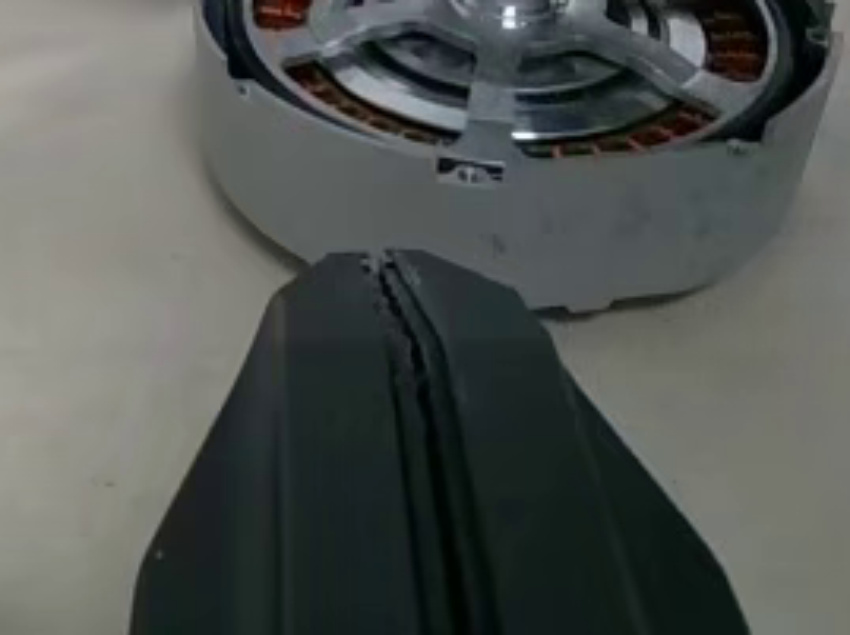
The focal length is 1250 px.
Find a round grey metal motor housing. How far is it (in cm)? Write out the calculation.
Position in the image: (646, 206)
Edge pixels: (197, 31), (804, 169)
Apparent span = √((804 - 197)² + (169 - 31)²) = 622 px
Physical span ≈ 8.6 cm
Distance = focal length × physical span / apparent span = 1250 × 8.6 / 622 = 17.3 cm
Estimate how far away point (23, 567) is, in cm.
14.0
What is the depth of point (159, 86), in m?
0.219
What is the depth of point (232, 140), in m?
0.177
